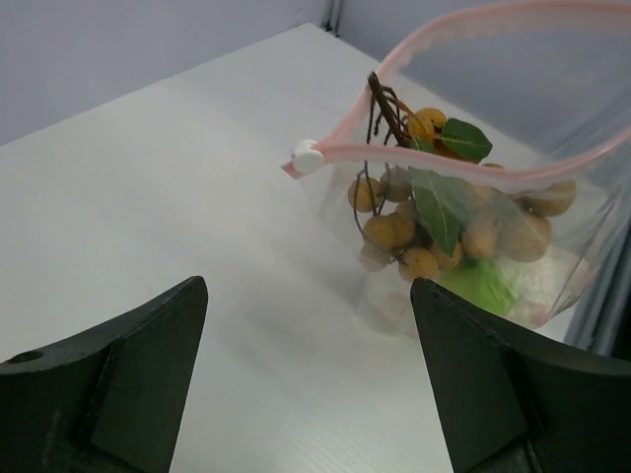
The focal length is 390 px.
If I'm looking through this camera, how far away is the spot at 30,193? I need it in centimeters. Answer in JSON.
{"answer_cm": 45.4}

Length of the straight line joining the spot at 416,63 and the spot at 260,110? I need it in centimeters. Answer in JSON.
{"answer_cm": 40.4}

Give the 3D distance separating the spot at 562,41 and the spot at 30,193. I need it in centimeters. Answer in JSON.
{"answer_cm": 82.8}

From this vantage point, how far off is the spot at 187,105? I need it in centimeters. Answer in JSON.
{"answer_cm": 59.7}

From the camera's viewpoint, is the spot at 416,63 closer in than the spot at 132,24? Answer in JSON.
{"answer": false}

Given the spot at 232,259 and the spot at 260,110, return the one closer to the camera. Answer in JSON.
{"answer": "spot at 232,259"}

